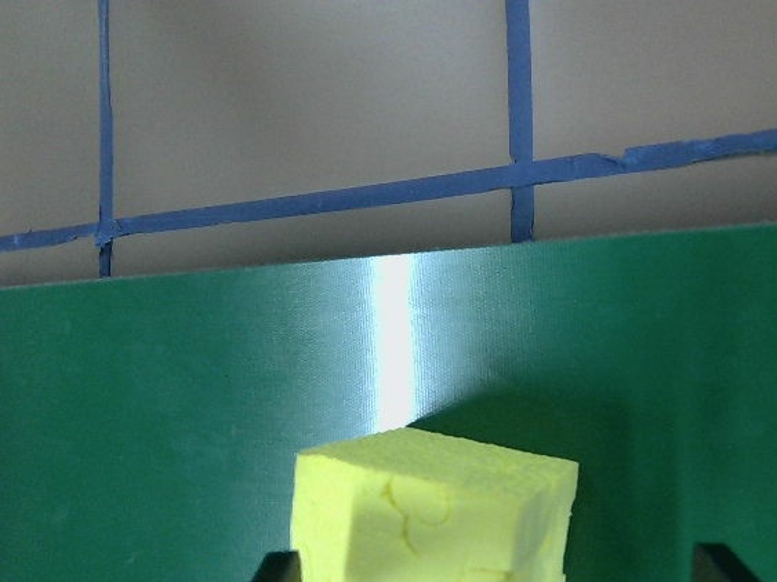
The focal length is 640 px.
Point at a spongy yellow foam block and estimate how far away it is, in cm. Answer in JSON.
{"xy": [428, 537], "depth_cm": 14.6}
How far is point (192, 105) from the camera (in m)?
0.334
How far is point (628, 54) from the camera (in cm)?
24.7
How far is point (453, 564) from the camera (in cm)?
14.4
